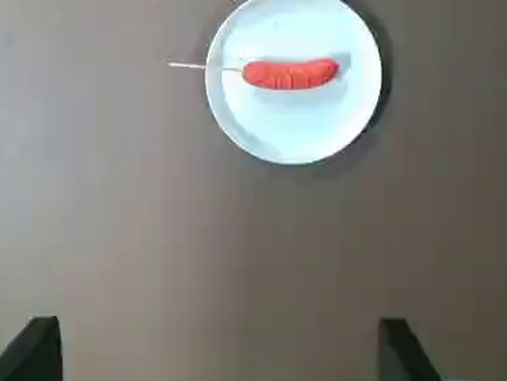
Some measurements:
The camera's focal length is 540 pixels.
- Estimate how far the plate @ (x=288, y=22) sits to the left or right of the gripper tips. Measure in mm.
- Right by 45 mm
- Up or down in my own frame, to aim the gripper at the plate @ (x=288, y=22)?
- Up
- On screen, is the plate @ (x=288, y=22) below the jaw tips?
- No
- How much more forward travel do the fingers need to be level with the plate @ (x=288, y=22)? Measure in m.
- 0.426 m
